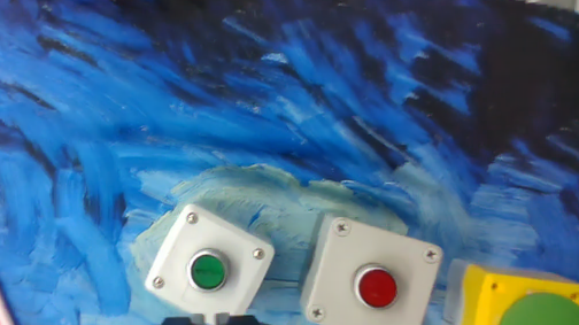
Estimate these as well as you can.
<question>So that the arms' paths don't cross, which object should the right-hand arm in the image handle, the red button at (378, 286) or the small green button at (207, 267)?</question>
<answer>the red button</answer>
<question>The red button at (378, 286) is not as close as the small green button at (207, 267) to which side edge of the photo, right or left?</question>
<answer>left</answer>
